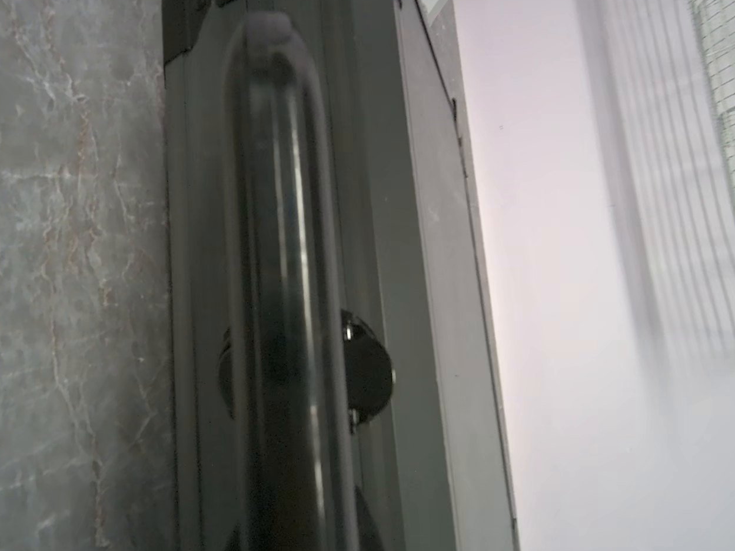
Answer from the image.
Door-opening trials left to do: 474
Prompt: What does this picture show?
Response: A close-up of a long, dark, shiny handle in front of a grey frame, with a grey marbled surface on the left and a bright, pale panel on the right.

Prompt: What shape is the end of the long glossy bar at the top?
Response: Rounded

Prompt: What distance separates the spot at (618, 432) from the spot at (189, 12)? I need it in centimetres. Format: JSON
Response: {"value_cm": 61.9}

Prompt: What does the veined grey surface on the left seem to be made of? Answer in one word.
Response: Marble

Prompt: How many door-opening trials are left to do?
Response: 474 trials

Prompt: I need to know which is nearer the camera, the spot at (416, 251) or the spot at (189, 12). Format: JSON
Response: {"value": "spot at (416, 251)"}

